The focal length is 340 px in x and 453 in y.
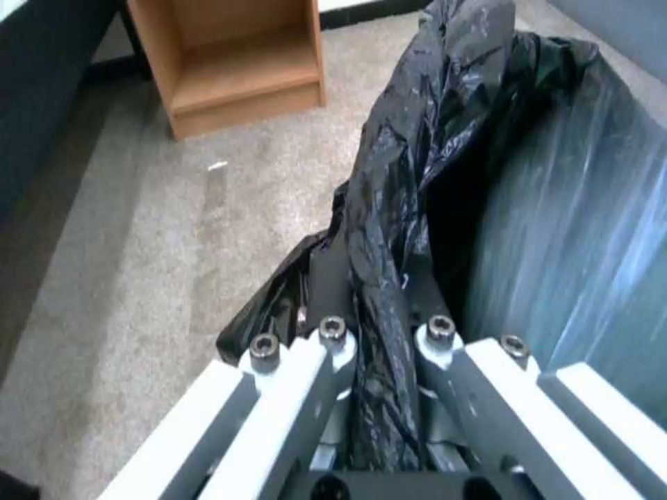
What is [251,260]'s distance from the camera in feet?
2.061

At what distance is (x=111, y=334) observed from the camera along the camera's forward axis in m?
0.564

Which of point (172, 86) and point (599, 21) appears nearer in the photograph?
point (172, 86)

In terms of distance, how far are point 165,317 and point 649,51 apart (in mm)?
1203

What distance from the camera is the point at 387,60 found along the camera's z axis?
1.016 meters

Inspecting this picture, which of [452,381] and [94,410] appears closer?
[452,381]

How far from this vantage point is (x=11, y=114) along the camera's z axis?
0.466m

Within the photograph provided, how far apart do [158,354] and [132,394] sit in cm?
5.5

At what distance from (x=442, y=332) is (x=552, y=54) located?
0.122 meters

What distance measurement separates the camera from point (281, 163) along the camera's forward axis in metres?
0.783

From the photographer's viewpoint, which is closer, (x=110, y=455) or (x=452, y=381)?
(x=452, y=381)

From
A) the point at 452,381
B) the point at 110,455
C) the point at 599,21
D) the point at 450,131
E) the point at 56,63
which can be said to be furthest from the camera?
the point at 599,21

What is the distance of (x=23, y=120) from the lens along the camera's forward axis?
48.7 centimetres

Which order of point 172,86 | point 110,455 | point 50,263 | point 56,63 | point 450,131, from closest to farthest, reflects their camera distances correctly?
1. point 450,131
2. point 110,455
3. point 56,63
4. point 50,263
5. point 172,86

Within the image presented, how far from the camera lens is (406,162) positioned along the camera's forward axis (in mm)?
112

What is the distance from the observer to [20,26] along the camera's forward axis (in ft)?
1.645

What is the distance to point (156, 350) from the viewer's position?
54.0 cm

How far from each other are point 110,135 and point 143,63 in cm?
27.6

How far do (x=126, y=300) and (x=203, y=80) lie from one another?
508 millimetres

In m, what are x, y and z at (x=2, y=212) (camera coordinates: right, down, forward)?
(-0.429, -0.035, 0.434)

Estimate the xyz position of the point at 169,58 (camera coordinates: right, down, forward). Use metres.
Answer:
(-0.423, -0.370, 0.870)

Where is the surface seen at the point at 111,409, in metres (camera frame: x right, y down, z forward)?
(-0.327, 0.178, 0.493)
